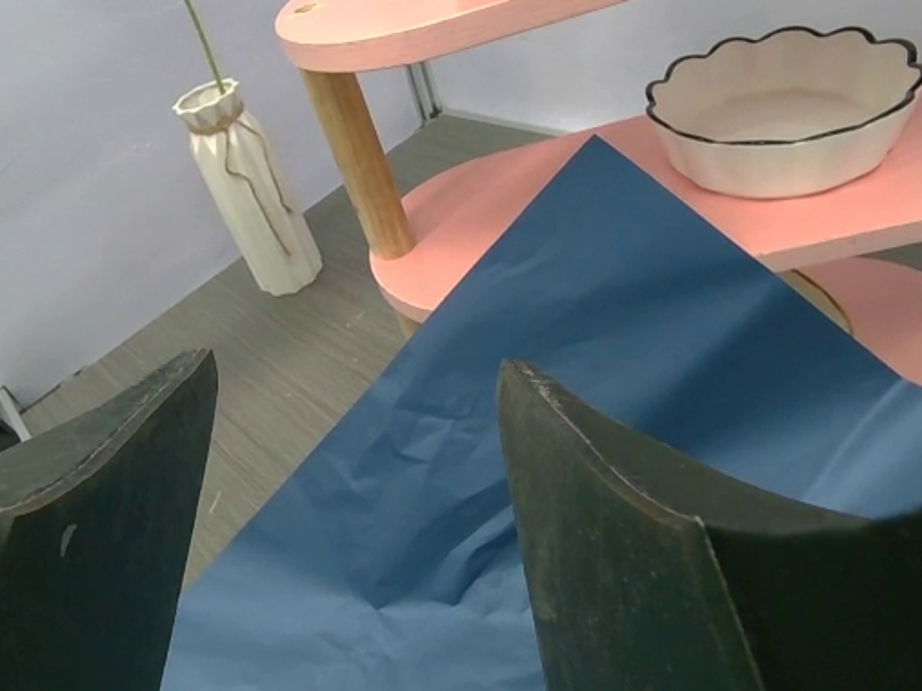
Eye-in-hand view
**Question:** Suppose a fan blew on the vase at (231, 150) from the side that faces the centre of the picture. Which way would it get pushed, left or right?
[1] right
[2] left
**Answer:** [2] left

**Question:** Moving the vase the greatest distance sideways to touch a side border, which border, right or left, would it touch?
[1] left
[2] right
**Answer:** [2] right

